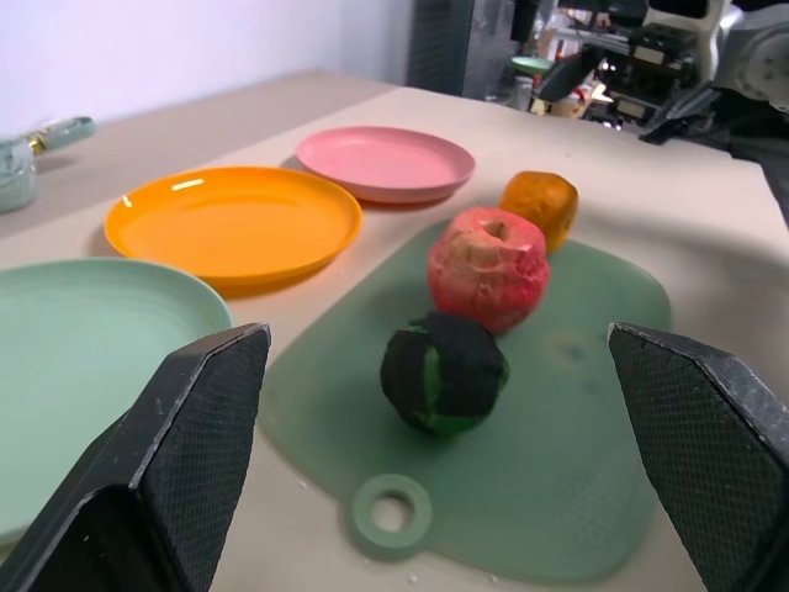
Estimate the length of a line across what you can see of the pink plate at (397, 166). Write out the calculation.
Real size ~ 18.3 cm
Edge pixels: (299, 158), (472, 172)
Size in the image = sqrt((472 - 299)**2 + (172 - 158)**2) = 174 px
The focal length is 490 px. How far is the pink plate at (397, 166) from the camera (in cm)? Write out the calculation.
Depth = focal length * real size / size in the image = 490 * 18.3 / 174 = 51.5 cm
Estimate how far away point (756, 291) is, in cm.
39.4
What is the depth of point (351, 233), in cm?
38.2
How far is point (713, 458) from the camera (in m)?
0.07
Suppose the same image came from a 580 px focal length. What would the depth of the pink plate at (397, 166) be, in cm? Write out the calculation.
Depth = focal length * real size / size in the image = 580 * 18.3 / 174 = 61.0 cm
